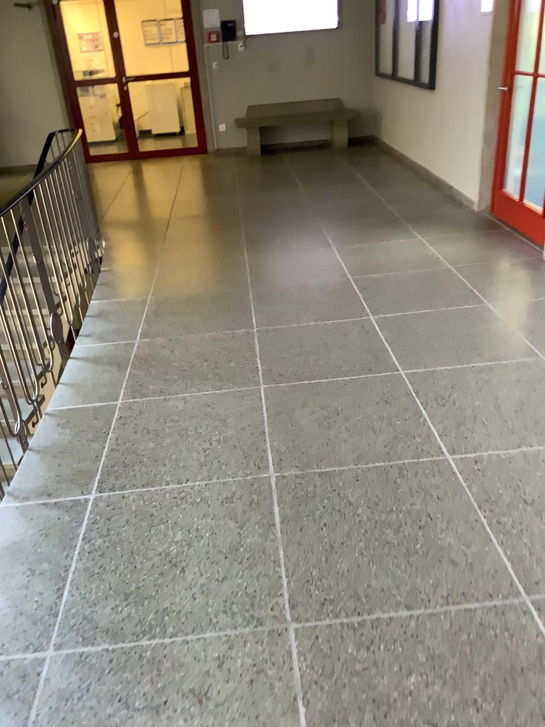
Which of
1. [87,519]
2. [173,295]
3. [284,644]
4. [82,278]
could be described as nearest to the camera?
[284,644]

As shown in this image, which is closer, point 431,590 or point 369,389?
point 431,590

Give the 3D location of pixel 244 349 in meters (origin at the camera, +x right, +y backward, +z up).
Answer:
(-0.15, -3.30, 0.03)

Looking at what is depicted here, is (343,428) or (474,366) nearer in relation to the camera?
(343,428)

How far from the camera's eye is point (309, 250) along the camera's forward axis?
185 inches

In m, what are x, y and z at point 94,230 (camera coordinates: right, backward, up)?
(-1.21, -4.12, 0.86)

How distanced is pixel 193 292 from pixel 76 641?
2.69 metres

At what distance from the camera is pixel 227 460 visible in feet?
8.00

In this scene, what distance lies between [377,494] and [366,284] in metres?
2.07

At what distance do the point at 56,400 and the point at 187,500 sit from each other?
42.1 inches

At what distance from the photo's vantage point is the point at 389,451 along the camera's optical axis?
2.41 m

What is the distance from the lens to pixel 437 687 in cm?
153

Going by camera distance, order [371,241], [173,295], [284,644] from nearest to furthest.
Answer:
[284,644] → [173,295] → [371,241]

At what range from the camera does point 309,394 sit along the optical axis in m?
2.82

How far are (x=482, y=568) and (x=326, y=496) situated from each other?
22.9 inches

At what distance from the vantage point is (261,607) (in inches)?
70.4

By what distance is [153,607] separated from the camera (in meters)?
1.82

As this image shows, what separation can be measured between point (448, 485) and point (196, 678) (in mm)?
1103

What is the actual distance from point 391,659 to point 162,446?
1.31 m

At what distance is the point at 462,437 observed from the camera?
244cm

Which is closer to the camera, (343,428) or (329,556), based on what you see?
(329,556)

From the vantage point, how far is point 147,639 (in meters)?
1.72

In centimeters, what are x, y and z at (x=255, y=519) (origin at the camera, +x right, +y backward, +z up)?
(-6, -212, -58)
